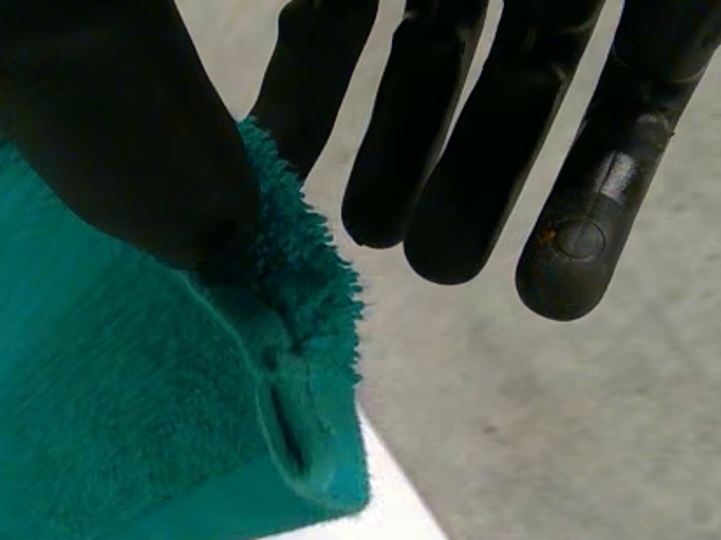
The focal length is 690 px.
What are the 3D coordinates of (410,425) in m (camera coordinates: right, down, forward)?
(0.052, 0.163, 0.719)

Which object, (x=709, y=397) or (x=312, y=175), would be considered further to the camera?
(x=312, y=175)

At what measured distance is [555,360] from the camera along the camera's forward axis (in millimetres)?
655

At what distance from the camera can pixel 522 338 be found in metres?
0.667

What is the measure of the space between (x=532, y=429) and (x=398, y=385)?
0.143 m

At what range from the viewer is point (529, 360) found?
665mm

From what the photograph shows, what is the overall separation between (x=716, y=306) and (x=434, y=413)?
28.1cm

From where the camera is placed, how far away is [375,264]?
72.4 centimetres

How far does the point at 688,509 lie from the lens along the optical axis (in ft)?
2.019

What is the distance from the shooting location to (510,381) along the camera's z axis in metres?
0.674

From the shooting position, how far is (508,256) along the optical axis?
2.192ft

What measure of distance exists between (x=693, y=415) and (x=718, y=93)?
27.9cm

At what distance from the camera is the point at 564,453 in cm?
65.7

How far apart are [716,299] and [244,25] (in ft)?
1.821

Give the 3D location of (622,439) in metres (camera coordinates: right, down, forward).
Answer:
(0.242, 0.157, 0.635)

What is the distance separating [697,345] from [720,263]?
74 millimetres

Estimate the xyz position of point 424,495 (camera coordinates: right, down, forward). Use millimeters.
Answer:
(67, 237, 716)

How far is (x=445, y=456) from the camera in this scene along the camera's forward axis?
0.704m

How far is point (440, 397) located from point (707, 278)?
27.2 centimetres
